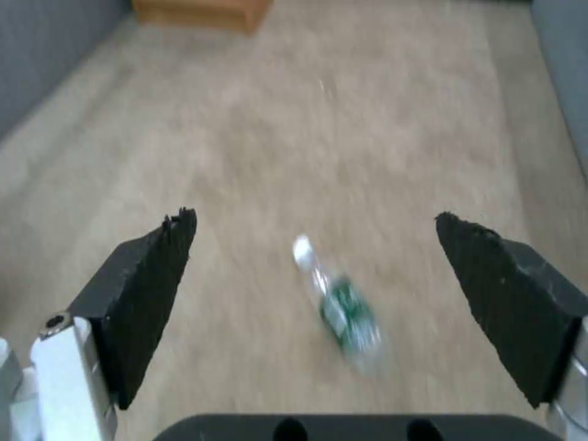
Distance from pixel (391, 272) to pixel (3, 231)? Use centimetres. It's about 70.5 cm.
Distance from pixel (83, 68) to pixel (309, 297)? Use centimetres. It's about 83.1 cm.
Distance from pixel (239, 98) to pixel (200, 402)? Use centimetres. It's about 53.6 cm.
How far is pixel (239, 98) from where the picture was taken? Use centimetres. It's roughly 74.0 cm from the lens.
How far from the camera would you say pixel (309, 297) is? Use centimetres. 46.4 cm or so.
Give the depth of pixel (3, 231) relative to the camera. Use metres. I'd say 0.555 m.
